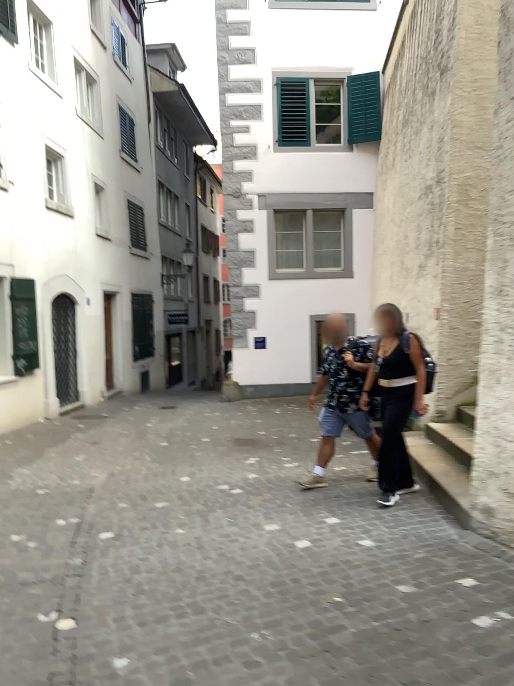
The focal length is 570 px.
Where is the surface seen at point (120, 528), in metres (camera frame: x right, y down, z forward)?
(-1.17, 1.66, 4.93)

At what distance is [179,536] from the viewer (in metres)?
4.54

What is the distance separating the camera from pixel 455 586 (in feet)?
10.0

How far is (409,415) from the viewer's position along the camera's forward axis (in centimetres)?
468

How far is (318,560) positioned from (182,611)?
930mm

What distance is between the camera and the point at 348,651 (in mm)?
2605

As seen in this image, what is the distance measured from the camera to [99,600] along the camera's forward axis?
354cm

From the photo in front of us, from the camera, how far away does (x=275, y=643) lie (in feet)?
9.06

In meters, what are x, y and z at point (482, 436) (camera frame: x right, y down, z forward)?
(1.53, 0.68, 3.87)

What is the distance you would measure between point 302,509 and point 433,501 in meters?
1.05

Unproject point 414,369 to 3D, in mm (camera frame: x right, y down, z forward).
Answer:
(1299, 280, 4672)

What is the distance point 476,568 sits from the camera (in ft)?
10.7

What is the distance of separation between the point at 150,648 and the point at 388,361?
282 cm

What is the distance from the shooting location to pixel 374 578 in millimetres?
3277

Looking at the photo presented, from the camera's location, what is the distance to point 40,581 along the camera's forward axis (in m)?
3.92
